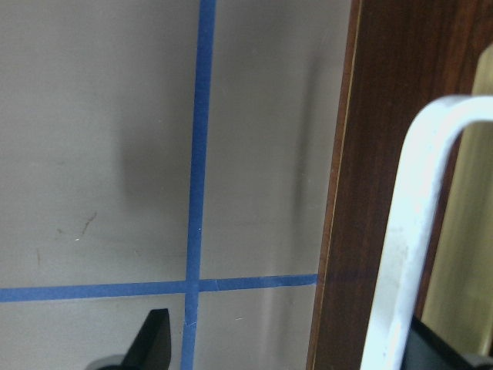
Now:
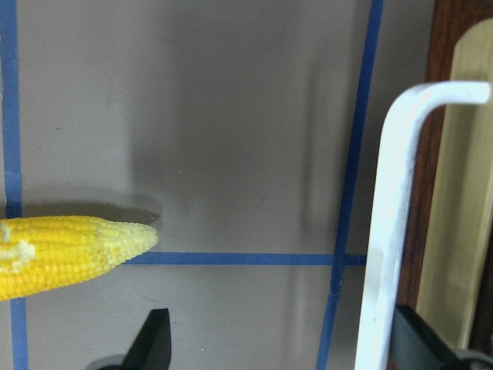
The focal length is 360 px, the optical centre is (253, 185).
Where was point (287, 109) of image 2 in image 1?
[112, 120]
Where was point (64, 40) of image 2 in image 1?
out of view
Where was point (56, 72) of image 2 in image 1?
out of view
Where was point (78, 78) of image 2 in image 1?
out of view
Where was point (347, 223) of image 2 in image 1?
[204, 245]
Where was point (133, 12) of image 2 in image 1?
out of view
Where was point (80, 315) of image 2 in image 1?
out of view
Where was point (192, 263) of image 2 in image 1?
[16, 299]
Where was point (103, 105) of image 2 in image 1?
out of view
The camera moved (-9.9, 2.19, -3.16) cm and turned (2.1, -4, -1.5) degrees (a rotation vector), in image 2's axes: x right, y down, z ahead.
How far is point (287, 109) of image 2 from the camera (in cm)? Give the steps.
Match in image 1: (112, 120)
Lens distortion: small
With the camera's turn undone = (112, 120) rotated by (-2.1, 4, 1.5) degrees = (143, 132)
Disparity in x = 143 − 287 = -144 px
Pixels from centre = 143 − 253 = -110 px
Depth = (focal length × move right − pixels from centre × move ahead) / disparity = (360 × (-9.9) − (-110) × (-3.16)) / (-144) = (-3564 − 347.6) / (-144) = -3911.6 / (-144) = 27.2 cm
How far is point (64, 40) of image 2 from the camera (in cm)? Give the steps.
Match in image 1: out of view, so can't triangulate
Estimated depth ≈ 22.6 cm
